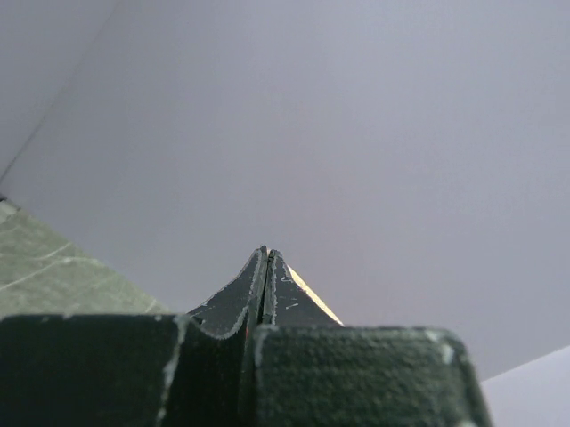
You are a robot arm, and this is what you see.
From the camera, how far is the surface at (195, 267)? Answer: 78.2 centimeters
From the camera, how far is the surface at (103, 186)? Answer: 68.9 centimeters
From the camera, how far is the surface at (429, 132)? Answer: 59.1 centimeters
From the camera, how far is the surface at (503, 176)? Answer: 61.8 centimeters
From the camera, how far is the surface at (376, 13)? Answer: 50.8 centimeters
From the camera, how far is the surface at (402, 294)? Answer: 78.8 centimeters
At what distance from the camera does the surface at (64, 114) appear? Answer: 61.8 centimeters
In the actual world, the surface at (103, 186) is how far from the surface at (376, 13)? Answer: 57.7 centimeters
